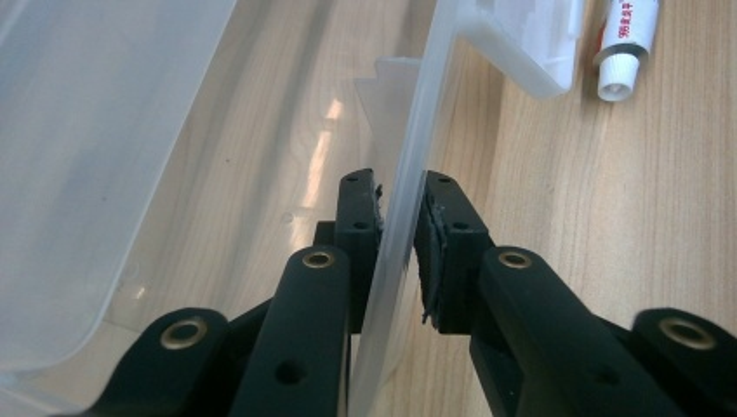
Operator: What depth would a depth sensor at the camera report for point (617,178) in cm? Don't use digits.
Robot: Seventeen centimetres
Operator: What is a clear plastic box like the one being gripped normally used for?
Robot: Storing things
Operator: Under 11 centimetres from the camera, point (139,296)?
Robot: No
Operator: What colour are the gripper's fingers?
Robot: Black
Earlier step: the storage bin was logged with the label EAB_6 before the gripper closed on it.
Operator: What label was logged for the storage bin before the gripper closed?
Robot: EAB_6
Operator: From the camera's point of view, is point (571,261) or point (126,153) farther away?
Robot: Point (126,153)
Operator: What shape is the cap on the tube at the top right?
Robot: The cap is round, like a short cylinder.
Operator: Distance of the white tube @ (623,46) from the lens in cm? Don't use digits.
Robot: Sixteen centimetres
